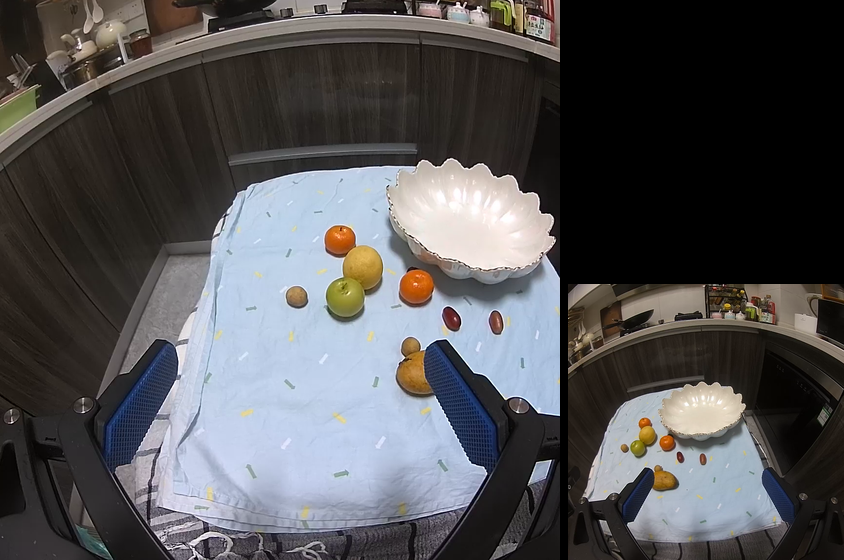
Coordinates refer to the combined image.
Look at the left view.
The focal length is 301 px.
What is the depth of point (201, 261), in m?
1.200
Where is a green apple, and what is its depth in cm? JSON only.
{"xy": [344, 296], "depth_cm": 35.5}
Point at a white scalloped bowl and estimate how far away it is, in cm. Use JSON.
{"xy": [471, 228], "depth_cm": 45.7}
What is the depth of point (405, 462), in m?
0.233
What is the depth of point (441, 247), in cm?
43.3
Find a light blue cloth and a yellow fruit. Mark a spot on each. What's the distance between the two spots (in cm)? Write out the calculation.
Light blue cloth: at (305, 402), depth ≈ 29.9 cm
Yellow fruit: at (363, 267), depth ≈ 37.6 cm
Offset across the image ≈ 16.3 cm
Depth offset = 37.6 − 29.9 = 7.7 cm
Total distance = √(offset across the image² + depth offset²) = √(16.3² + 7.7²) = 18.0 cm
